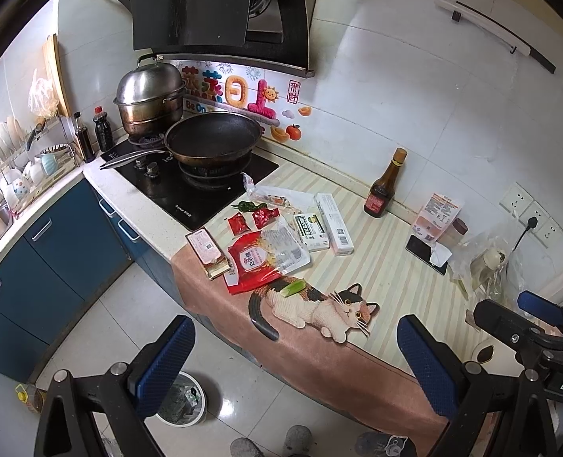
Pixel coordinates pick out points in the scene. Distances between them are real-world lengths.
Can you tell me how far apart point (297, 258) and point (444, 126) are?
0.539 metres

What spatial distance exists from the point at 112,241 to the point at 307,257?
1.158 meters

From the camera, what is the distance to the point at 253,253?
0.598 metres

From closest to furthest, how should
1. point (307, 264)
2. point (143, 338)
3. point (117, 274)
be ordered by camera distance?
point (307, 264), point (143, 338), point (117, 274)

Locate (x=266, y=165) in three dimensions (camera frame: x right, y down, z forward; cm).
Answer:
(-5.6, -22.9, 85.8)

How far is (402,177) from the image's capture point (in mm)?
685

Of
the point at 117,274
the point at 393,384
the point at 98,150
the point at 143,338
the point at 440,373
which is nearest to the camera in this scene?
the point at 440,373

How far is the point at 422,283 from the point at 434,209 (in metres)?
0.229

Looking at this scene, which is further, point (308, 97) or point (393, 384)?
point (308, 97)

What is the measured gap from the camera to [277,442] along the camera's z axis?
32.82 inches

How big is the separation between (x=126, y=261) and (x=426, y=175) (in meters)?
1.608

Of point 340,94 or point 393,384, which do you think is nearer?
point 393,384

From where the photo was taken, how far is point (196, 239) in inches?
23.26

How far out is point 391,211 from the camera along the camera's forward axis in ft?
2.540

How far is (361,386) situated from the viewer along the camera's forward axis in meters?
0.414

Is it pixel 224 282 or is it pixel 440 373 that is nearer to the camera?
pixel 440 373

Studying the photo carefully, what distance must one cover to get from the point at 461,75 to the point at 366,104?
0.298m

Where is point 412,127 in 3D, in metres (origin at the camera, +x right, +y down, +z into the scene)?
(0.362, -0.292, 0.573)

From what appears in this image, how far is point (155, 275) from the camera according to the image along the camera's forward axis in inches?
41.51

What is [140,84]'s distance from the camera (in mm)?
667

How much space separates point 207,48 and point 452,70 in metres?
0.776

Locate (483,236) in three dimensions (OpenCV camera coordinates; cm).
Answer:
(59.4, 1.3, 53.3)

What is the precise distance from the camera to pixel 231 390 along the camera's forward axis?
99.3 centimetres
